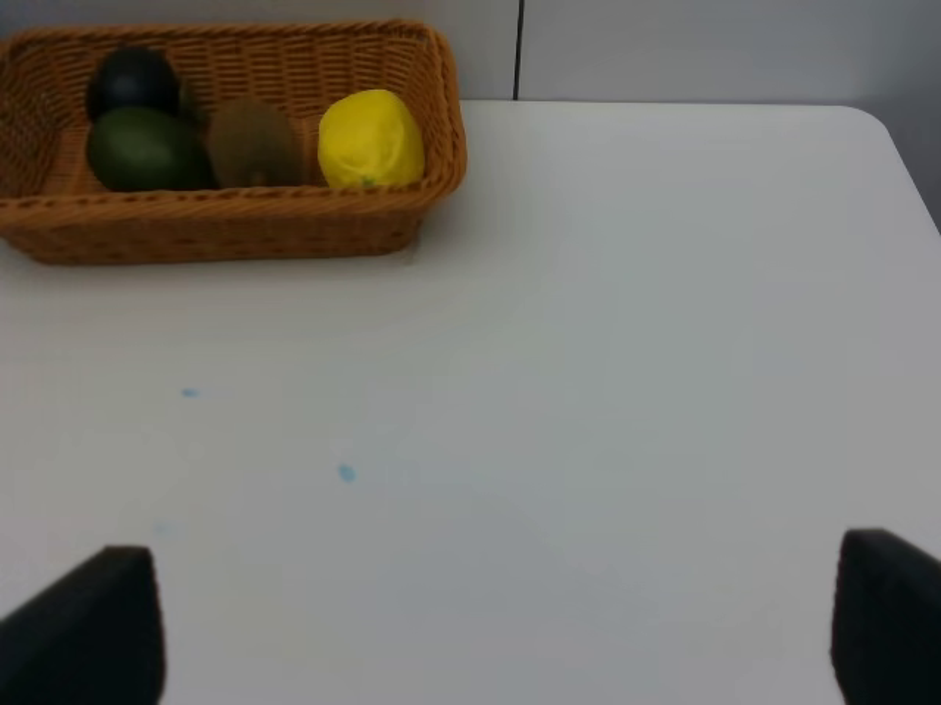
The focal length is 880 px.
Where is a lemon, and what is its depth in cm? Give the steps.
Pixel: (371, 135)
Edge pixels: (319, 140), (420, 136)
Span in pixels = sqrt((420 - 319)^2 + (140 - 136)^2) = 101 px
Physical span ≈ 5.5 cm
Depth = focal length * physical span / span in pixels = 880 * 5.5 / 101 = 47.9 cm
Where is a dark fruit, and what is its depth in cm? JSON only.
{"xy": [136, 77], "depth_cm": 49.8}
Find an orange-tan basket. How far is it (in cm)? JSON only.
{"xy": [61, 216], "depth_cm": 42.0}
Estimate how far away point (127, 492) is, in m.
0.391
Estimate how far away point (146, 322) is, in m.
0.460
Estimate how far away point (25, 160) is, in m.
0.502
